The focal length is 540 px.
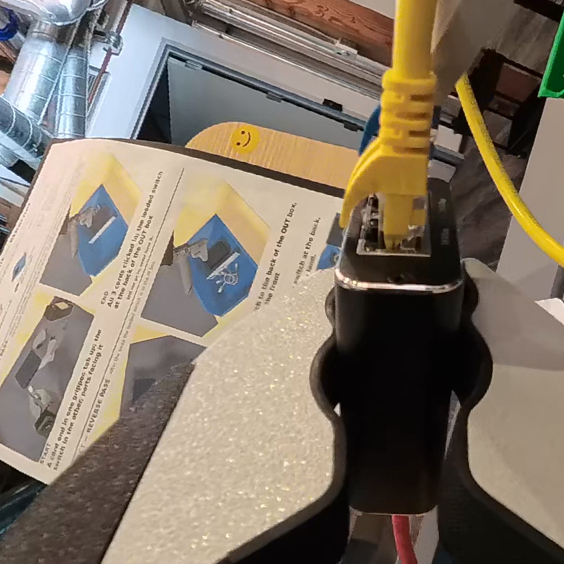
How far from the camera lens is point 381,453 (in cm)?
9.9

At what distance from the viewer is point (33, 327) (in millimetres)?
518

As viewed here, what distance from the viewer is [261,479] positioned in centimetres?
7.4

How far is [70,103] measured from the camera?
3.731 m

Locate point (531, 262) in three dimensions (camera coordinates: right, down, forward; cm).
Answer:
(25.7, -2.0, 50.1)

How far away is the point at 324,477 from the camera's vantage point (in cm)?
7.3

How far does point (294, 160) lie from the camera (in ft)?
1.484

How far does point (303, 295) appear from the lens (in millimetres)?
114

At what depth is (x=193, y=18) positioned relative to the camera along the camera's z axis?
488.3 cm

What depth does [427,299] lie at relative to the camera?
3.29 inches

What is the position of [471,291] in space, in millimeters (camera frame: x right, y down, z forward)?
(41, 2, 108)
